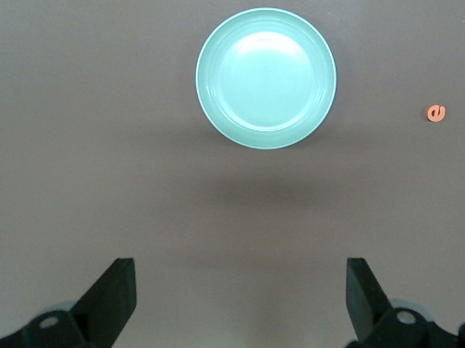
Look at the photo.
| jaw tips to the green plate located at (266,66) forward along the gripper's pointing direction | 14.5in |
| sideways offset of the green plate from fingertips | 0.5in right |
| vertical error from the tool axis to the green plate, wrist view | 4.8in up |
